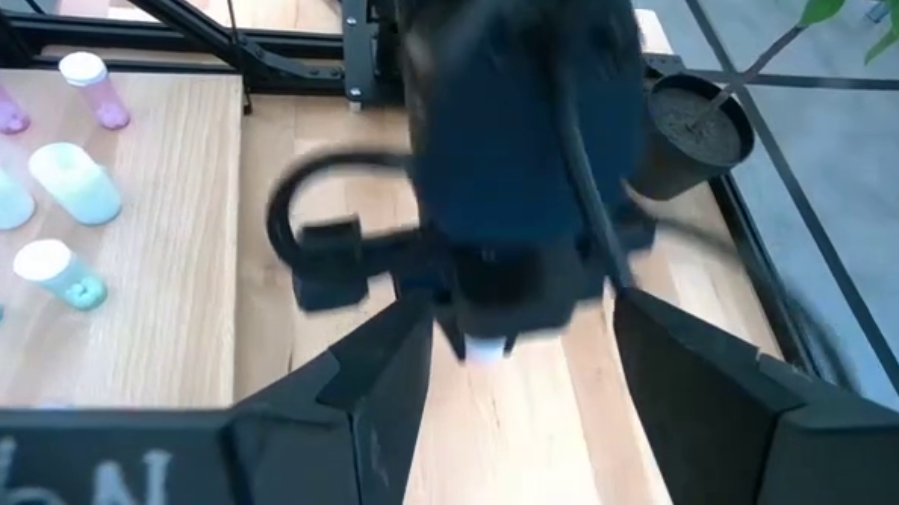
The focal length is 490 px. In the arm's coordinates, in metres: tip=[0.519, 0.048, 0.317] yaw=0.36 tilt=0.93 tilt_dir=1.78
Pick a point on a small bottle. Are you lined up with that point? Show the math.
Small bottle: at (74, 179)
Where the gripper would land if lowered straight down: (413, 457)
Gap right in the image ≈ -0.248 m
Gap up in the image ≈ 0.158 m
Image right, in the arm's axes = (cos(yaw), sin(yaw)) = (cos(0.36), sin(0.36)) = (0.936, 0.352)
Image up, in the arm's axes = (-sin(yaw), cos(yaw)) = (-0.352, 0.936)
Move = gap right · image right + gap up · image up = -0.248 · (0.936, 0.352) + 0.158 · (-0.352, 0.936) = (-0.288, 0.061) m
Goal = tip + move = (0.519, 0.048) + (-0.288, 0.061) = (0.231, 0.109) m
Distance to move = √((-0.288)² + 0.061²) = 0.294 m
Lined up (within 0.02 m)? 0.294 ≥ 0.02, so no
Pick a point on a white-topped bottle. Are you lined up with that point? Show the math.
White-topped bottle: at (11, 200)
Where the gripper would land if lowered straight down: (413, 457)
Gap right in the image ≈ -0.303 m
Gap up in the image ≈ 0.156 m
Image right, in the arm's axes = (cos(yaw), sin(yaw)) = (cos(0.36), sin(0.36)) = (0.936, 0.352)
Image up, in the arm's axes = (-sin(yaw), cos(yaw)) = (-0.352, 0.936)
Move = gap right · image right + gap up · image up = -0.303 · (0.936, 0.352) + 0.156 · (-0.352, 0.936) = (-0.339, 0.039) m
Goal = tip + move = (0.519, 0.048) + (-0.339, 0.039) = (0.180, 0.087) m
Distance to move = √((-0.339)² + 0.039²) = 0.341 m
Lined up (within 0.02 m)? 0.341 ≥ 0.02, so no
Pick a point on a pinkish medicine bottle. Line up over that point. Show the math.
Pinkish medicine bottle: at (82, 65)
Where the gripper would land if lowered straight down: (413, 457)
Gap right in the image ≈ -0.275 m
Gap up in the image ≈ 0.252 m
Image right, in the arm's axes = (cos(yaw), sin(yaw)) = (cos(0.36), sin(0.36)) = (0.936, 0.352)
Image up, in the arm's axes = (-sin(yaw), cos(yaw)) = (-0.352, 0.936)
Move = gap right · image right + gap up · image up = -0.275 · (0.936, 0.352) + 0.252 · (-0.352, 0.936) = (-0.346, 0.139) m
Goal = tip + move = (0.519, 0.048) + (-0.346, 0.139) = (0.173, 0.187) m
Distance to move = √((-0.346)² + 0.139²) = 0.373 m
Already lined up (within 0.02 m)? 0.373 ≥ 0.02, so no
